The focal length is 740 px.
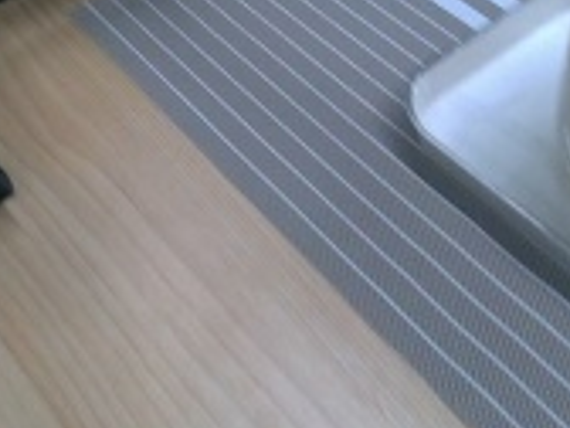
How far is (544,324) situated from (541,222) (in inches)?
1.49

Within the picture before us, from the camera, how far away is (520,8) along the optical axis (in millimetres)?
359

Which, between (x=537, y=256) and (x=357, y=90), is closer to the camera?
(x=537, y=256)

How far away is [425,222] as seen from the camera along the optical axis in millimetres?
311

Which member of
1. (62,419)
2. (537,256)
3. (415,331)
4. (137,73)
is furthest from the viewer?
(137,73)

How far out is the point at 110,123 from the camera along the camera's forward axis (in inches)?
13.09

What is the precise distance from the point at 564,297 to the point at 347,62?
0.469ft

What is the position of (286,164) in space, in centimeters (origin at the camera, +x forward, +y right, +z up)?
(32.5, 0.0, 2.2)

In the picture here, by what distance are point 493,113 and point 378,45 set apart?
6.5 centimetres

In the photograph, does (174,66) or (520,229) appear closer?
(520,229)

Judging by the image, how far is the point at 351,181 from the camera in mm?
321

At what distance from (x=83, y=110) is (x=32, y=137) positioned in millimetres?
27

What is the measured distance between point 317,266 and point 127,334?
7.9 cm

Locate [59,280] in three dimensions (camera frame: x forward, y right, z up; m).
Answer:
(0.287, -0.091, -0.027)

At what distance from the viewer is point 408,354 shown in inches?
10.98

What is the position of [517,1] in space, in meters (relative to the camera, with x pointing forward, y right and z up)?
(0.390, 0.116, 0.108)

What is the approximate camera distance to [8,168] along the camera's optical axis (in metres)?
0.316

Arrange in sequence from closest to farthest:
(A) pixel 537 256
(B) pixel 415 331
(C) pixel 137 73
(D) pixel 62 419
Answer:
(D) pixel 62 419
(B) pixel 415 331
(A) pixel 537 256
(C) pixel 137 73

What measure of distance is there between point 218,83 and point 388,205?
0.100 m

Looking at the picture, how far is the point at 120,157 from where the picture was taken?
322 millimetres

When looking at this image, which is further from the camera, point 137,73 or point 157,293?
point 137,73

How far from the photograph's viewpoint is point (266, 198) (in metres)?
0.313

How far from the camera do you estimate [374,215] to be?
0.312 meters
